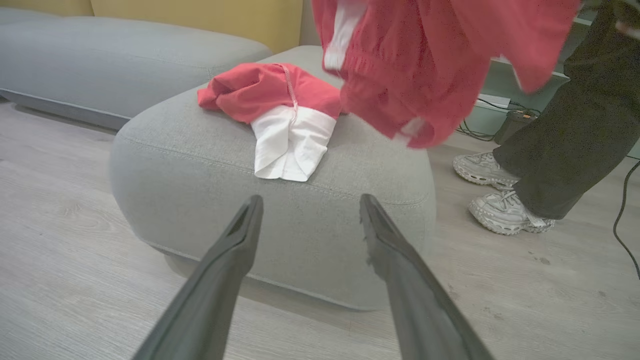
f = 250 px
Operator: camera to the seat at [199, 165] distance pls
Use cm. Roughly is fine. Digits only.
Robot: 39
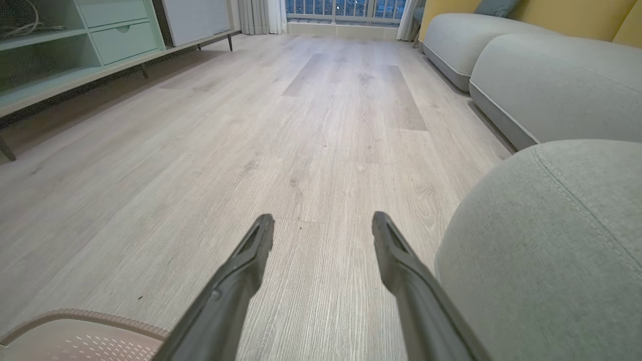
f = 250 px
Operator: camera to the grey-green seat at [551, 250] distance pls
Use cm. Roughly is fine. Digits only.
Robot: 21
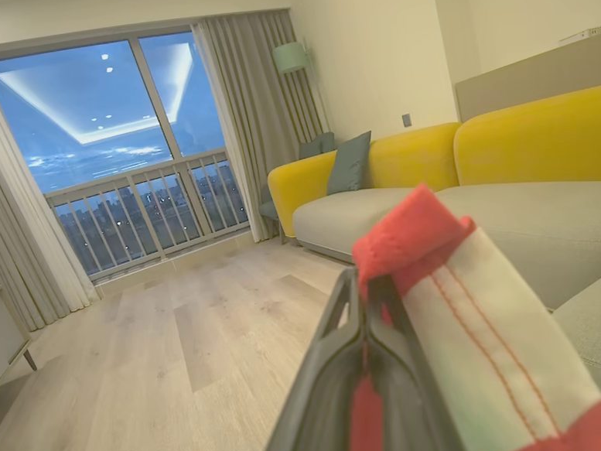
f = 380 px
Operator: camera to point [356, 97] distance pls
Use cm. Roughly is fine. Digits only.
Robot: 345
